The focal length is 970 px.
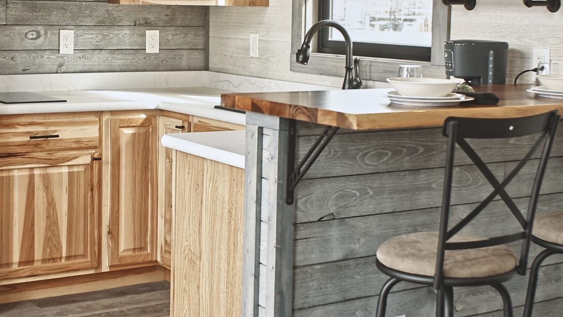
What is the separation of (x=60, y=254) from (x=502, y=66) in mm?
2091

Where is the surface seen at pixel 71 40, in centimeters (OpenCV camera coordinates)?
(-104, -58, 473)

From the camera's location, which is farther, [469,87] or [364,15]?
[364,15]

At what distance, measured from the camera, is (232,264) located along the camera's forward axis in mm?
2878

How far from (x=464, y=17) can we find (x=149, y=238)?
179 cm

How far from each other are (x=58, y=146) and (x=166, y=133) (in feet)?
1.65

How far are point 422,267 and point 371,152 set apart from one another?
461mm

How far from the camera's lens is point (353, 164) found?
271 centimetres

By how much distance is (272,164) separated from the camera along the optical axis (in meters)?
2.55

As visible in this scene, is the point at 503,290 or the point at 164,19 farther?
the point at 164,19

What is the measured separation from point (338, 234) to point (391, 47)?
164 cm

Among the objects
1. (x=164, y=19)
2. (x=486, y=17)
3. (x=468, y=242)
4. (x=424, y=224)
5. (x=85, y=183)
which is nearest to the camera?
(x=468, y=242)

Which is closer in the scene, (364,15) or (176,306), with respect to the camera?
(176,306)

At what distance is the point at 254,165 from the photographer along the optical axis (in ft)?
8.59

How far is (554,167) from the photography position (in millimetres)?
3202

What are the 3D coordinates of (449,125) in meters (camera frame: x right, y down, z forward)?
(0.38, -0.08, 2.23)

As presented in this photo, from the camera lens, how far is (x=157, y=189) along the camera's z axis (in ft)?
14.6

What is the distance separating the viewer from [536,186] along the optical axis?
2443 millimetres

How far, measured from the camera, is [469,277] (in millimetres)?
2380

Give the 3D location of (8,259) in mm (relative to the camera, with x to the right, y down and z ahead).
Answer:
(-1167, 429, 4134)

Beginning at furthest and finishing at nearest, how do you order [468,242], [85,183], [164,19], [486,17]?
[164,19] → [85,183] → [486,17] → [468,242]

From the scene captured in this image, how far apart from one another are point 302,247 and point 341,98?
16.5 inches

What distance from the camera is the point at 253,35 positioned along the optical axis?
481 centimetres
